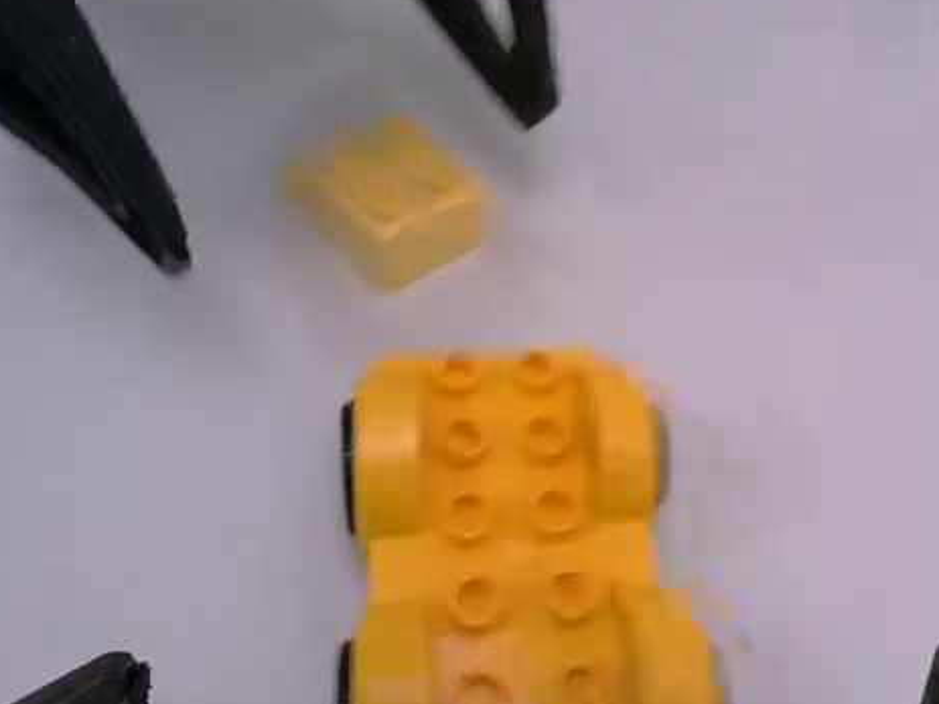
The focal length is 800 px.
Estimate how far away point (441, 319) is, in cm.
19.4
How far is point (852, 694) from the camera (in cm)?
15.0
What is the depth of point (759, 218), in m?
0.226
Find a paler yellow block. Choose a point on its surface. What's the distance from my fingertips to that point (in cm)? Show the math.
Where the fingertips would meet: at (537, 694), depth ≈ 9.5 cm
Paler yellow block: at (382, 191), depth ≈ 18.7 cm
Ahead = object depth - fingertip depth = 18.7 - 9.5 = 9.2 cm
Right of the fingertips ≈ -3.6 cm
Down from the fingertips ≈ -8.5 cm
Total distance = sqrt(ahead^2 + right^2 + down^2) = sqrt(9.2^2 + (-3.6)^2 + (-8.5)^2) = 13.0 cm
